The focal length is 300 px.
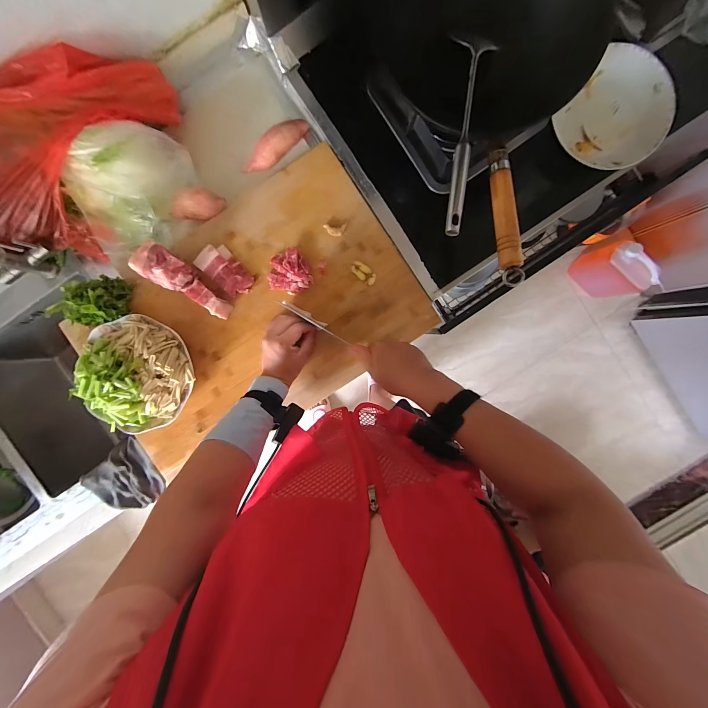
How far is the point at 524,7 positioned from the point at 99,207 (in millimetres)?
734

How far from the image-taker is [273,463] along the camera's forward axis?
1.454ft

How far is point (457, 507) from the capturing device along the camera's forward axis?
259 mm

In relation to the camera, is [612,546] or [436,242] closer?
[612,546]

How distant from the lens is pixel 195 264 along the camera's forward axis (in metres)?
0.53

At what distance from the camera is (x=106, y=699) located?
174mm

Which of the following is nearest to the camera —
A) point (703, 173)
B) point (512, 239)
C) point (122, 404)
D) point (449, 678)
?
point (449, 678)

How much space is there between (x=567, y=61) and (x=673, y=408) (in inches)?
64.06

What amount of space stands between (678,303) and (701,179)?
47.3cm

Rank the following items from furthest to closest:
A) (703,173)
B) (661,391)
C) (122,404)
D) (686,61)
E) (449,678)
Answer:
(661,391) > (703,173) > (686,61) > (122,404) > (449,678)

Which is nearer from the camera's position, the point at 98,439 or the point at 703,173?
the point at 98,439

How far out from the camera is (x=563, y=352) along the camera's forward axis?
4.381 ft

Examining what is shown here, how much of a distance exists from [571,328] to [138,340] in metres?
1.55

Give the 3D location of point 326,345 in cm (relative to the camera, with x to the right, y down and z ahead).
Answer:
(-5.0, -1.6, 54.7)

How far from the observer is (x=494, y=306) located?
1.30m

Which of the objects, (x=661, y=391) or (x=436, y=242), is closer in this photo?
(x=436, y=242)

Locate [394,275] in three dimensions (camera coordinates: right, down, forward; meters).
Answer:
(0.072, -0.141, 0.535)

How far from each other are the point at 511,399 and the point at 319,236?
1160mm

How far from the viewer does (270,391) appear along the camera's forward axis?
18.69 inches

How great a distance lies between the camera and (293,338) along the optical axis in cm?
48.6

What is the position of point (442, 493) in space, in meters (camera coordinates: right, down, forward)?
(0.084, 0.133, 0.283)

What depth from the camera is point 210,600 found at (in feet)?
0.69

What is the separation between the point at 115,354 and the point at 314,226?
0.40m
